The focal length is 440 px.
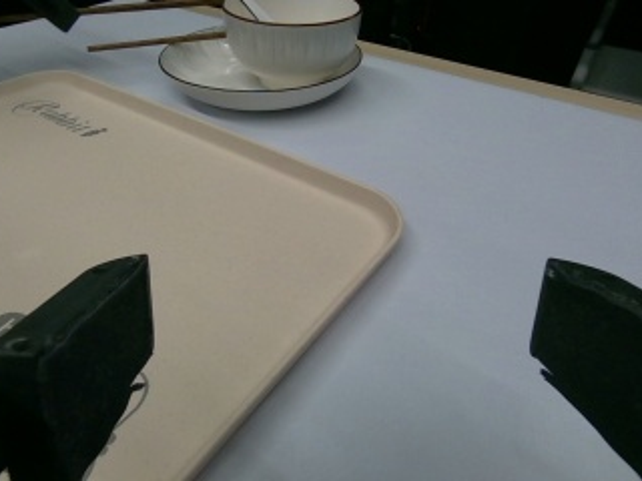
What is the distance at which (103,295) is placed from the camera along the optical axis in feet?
0.232

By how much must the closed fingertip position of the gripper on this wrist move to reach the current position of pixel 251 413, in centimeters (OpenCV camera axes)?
(-3.1, 6.3, 6.0)

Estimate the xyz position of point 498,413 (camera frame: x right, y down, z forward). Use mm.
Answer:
(70, 69, 177)

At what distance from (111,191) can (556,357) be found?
264mm

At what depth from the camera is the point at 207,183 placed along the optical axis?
0.281m

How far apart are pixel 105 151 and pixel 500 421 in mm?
296

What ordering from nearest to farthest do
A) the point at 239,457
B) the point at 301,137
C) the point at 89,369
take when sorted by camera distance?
the point at 89,369, the point at 239,457, the point at 301,137

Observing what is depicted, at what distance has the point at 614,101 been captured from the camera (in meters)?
0.388

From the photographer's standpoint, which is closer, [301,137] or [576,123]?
[301,137]

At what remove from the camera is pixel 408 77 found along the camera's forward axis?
0.417m

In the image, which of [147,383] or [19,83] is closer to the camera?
[147,383]

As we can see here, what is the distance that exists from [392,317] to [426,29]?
1.515 m

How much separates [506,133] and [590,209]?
0.095 meters

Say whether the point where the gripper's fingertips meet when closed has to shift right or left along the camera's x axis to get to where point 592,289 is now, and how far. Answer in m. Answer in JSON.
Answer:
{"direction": "right", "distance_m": 0.045}

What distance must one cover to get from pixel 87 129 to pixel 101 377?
318mm

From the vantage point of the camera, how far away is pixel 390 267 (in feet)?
0.770

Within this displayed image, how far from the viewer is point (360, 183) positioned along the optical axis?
0.873 feet

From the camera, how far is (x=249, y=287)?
0.218m

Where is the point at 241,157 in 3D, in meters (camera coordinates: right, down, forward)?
(-0.056, -0.058, 0.303)

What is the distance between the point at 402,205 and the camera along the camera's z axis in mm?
275

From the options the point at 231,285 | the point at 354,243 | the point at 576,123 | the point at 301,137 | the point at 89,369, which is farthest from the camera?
the point at 576,123

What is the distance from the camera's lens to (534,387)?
186 millimetres

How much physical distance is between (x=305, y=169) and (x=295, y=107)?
0.092 metres

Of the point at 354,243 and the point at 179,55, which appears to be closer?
the point at 354,243

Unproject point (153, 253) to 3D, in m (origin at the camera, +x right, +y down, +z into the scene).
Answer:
(-0.092, 0.007, 0.234)

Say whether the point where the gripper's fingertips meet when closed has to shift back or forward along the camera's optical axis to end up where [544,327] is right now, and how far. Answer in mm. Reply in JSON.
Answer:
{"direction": "back", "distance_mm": 21}

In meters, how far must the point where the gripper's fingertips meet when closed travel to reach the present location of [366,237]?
0.136
